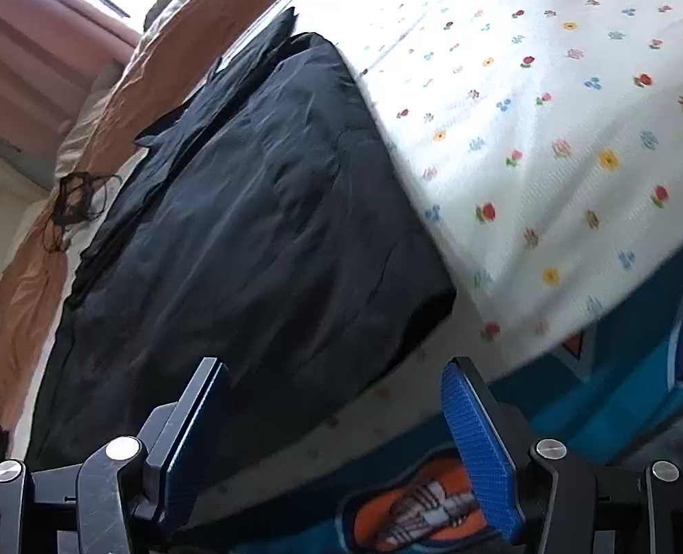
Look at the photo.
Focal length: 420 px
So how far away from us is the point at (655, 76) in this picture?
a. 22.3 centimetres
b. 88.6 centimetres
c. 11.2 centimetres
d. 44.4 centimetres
c
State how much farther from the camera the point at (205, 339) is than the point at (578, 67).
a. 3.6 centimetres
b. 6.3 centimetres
b
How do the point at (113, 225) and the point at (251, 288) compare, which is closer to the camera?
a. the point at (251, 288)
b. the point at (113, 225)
a
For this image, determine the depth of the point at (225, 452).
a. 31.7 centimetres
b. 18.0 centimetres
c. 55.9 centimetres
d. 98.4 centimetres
b
